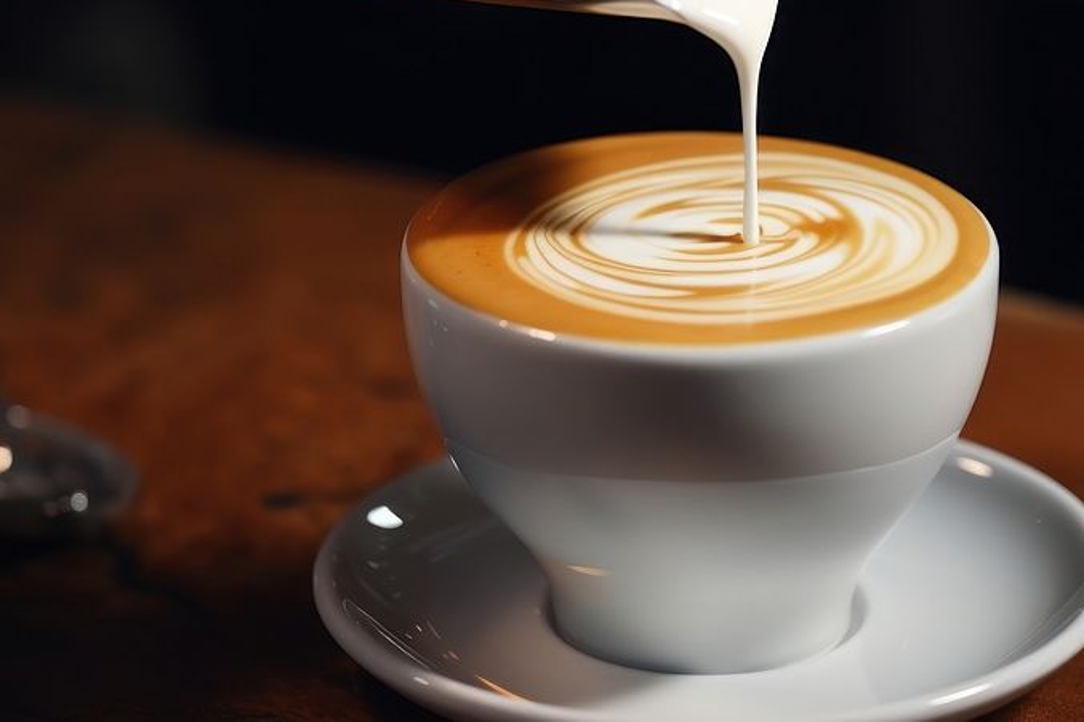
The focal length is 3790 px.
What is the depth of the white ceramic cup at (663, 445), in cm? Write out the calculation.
Opposite edges: (407, 333), (994, 333)
Actual span ≈ 9.1 cm
Span in pixels = 994 - 407 = 587 px
Distance from the camera = focal length * actual span / span in pixels = 3790 * 9.1 / 587 = 58.8 cm
